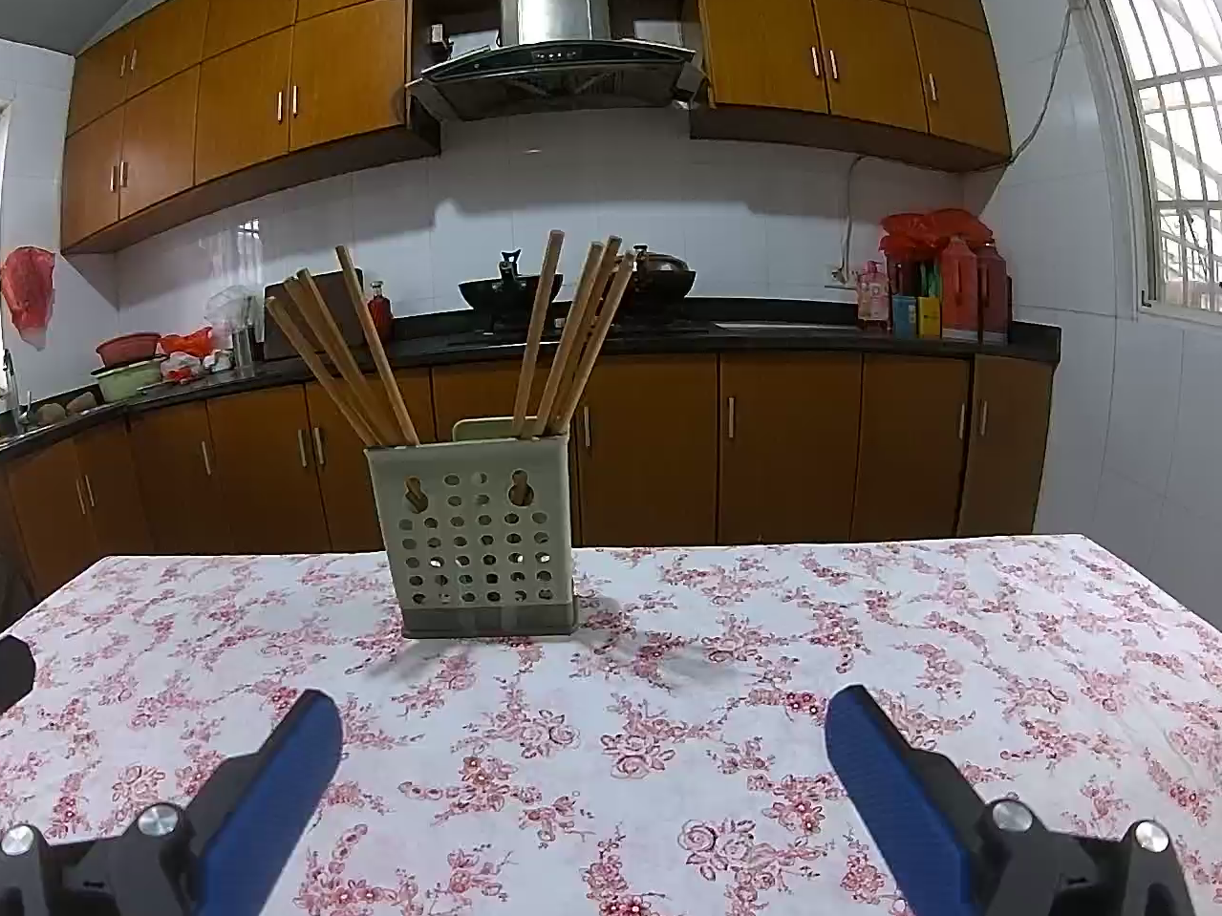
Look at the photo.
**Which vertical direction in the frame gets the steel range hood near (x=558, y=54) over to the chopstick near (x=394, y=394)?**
Down.

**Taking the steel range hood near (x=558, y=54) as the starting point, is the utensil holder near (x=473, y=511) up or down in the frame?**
Down.

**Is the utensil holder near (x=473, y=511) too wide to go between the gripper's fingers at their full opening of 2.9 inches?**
Yes.

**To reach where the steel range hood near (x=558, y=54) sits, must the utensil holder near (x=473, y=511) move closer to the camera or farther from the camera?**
Farther.

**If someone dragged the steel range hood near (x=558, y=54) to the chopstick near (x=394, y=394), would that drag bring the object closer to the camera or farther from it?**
Closer.

